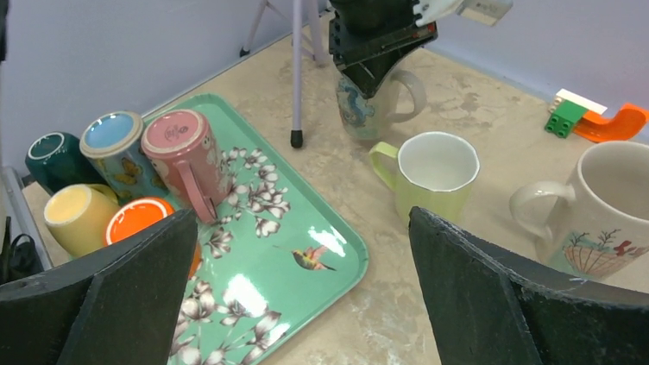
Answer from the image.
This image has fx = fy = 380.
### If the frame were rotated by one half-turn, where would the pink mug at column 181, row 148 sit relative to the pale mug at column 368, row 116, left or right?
right

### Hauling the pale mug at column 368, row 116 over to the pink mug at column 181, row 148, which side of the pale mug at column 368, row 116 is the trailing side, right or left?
right

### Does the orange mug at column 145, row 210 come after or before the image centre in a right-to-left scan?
after

